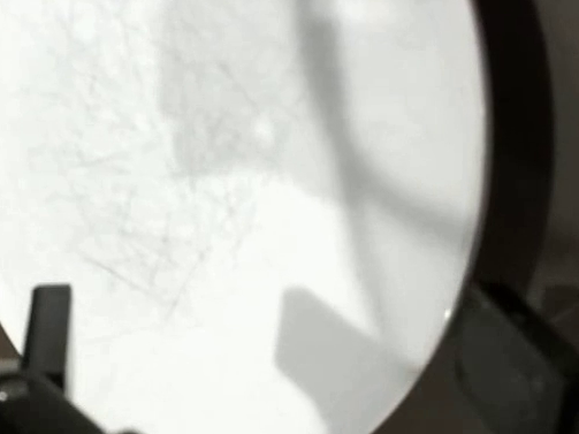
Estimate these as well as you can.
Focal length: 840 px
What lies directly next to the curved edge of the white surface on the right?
A dark, curved band runs along the right edge of the white surface.
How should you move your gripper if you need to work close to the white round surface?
I should lower it slowly and gently so the fingers don't scrape or knock the surface.
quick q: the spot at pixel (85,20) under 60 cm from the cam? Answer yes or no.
yes
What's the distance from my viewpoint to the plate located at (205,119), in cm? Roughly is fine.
23 cm
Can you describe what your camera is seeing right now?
I see a bright white, round surface covered with fine scratch-like marks and bordered by a dark rim. Several soft grey shadows fall across it, and dark parts that look like gripper fingers show at the lower corners. The view is slightly blurry and almost colourless.
